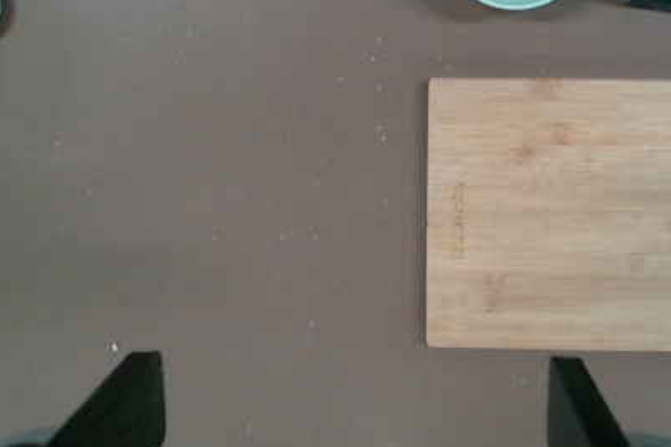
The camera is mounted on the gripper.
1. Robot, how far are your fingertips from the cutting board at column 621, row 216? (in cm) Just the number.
43.2
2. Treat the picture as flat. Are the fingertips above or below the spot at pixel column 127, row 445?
above
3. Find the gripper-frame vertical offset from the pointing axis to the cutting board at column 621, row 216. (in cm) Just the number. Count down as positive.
5.5
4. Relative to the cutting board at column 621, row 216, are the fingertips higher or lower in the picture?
lower
